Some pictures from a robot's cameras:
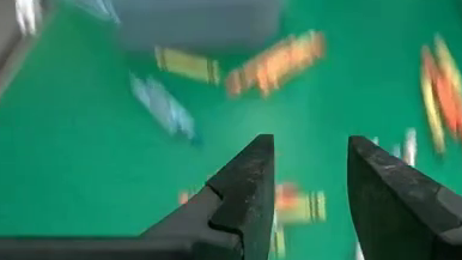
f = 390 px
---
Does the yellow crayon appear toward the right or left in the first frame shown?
right

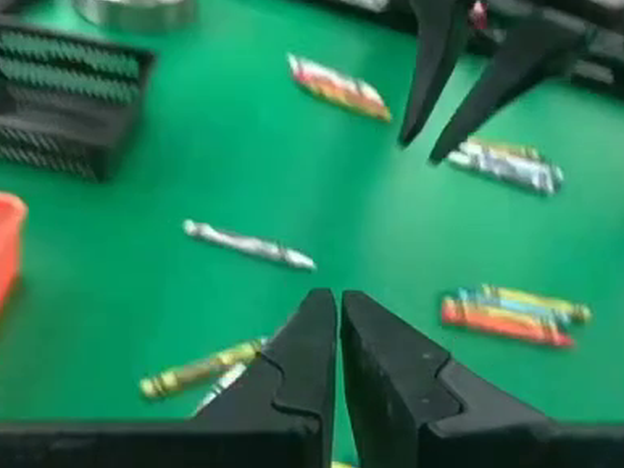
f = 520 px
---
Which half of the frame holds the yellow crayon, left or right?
left

